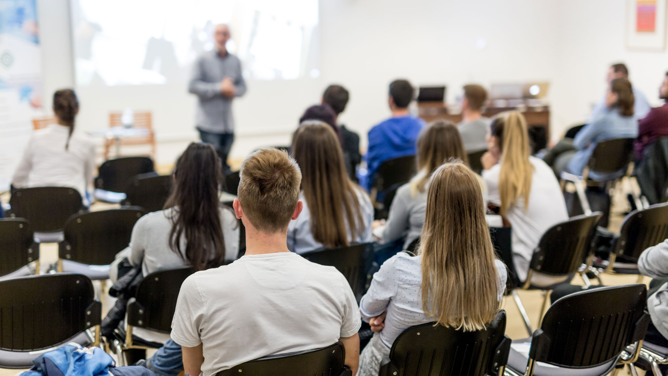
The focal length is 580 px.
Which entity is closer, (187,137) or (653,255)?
(653,255)

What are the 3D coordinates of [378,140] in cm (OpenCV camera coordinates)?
(33, -36, 439)

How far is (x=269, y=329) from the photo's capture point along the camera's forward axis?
1.38 meters

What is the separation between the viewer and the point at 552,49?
31.2ft

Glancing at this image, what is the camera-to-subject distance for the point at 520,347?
7.20 ft

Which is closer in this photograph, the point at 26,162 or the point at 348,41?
the point at 26,162

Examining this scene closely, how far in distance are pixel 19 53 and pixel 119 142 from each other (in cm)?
137

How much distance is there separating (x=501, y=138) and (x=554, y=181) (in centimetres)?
34

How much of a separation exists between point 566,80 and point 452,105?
2274mm

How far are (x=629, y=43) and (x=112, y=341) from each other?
769 centimetres

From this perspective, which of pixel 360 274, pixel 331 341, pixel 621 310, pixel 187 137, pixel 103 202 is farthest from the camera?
pixel 187 137

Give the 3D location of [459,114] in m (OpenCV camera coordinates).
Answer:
(1.68, -0.98, 7.73)

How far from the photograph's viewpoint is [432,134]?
9.43ft

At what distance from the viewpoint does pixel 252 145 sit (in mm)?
8406

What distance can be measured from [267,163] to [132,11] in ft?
21.7

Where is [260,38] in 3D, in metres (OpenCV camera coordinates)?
(-1.01, -2.06, 7.94)

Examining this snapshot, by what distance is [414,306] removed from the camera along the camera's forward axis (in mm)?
1658

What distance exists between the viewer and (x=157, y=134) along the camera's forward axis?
779 centimetres

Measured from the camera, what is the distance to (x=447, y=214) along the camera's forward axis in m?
1.64

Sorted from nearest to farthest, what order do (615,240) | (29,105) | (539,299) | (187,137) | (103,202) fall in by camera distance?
(615,240) → (539,299) → (103,202) → (29,105) → (187,137)

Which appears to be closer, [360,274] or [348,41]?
[360,274]

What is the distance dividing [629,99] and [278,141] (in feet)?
16.6

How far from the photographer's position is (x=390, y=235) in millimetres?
2748
